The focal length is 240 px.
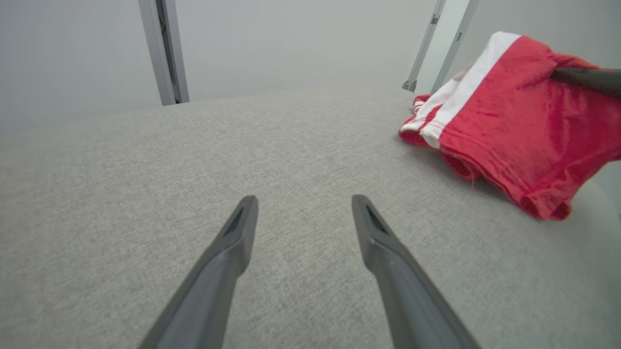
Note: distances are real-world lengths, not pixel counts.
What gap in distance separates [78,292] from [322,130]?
0.769 feet

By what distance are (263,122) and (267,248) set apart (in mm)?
173

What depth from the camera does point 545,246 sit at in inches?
7.56

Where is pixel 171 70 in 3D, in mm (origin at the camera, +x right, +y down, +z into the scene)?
(-322, -266, 541)

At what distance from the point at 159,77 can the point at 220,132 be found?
0.410 metres

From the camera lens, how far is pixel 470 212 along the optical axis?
204mm

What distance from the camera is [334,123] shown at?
0.965ft

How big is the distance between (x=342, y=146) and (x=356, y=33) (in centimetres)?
71.3

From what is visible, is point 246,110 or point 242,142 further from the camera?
point 246,110

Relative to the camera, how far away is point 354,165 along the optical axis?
0.735 ft

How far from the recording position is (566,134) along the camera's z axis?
0.216 metres

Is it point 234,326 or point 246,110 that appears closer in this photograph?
point 234,326

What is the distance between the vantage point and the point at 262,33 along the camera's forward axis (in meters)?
0.600

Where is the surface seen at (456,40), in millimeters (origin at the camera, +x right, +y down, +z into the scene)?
(582, -577, 924)

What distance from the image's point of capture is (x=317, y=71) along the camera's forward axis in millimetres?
775

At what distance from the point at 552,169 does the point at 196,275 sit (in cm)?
30.7

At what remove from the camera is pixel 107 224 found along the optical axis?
13.9 cm

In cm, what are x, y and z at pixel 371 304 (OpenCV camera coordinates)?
(3.3, 6.5, 12.9)

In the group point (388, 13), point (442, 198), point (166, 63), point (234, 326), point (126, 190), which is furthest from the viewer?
point (388, 13)

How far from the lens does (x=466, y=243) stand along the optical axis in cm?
17.5

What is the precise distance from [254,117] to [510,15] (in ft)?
3.266

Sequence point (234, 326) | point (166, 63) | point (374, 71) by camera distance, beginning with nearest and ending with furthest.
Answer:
point (234, 326), point (166, 63), point (374, 71)

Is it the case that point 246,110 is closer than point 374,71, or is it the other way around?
point 246,110
